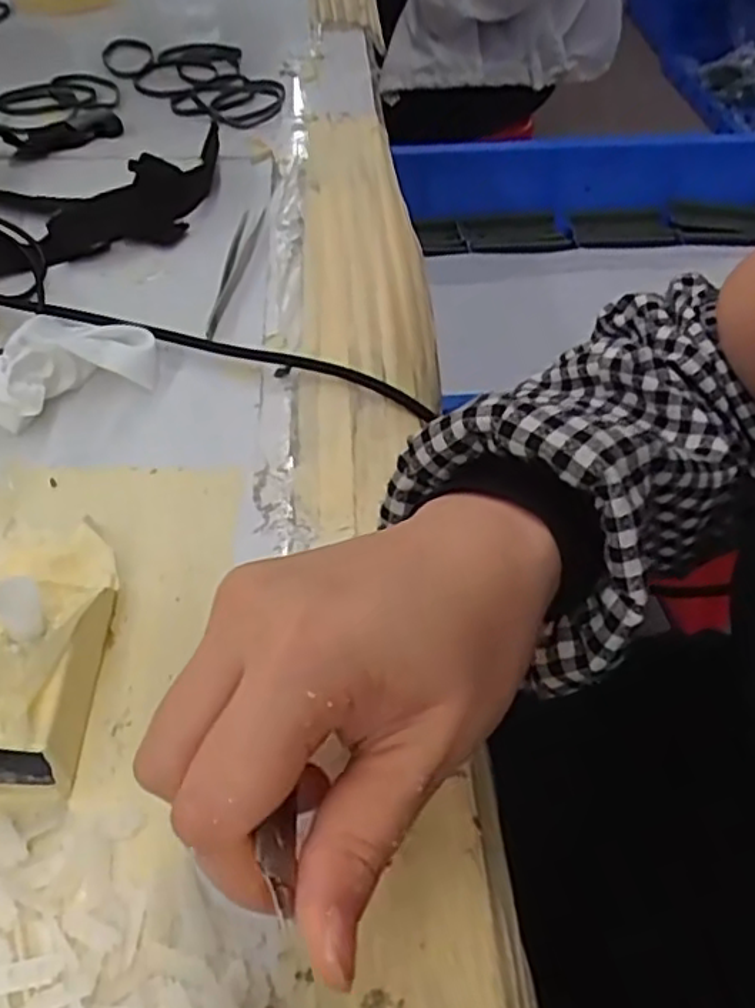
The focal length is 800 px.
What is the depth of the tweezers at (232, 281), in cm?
43.9
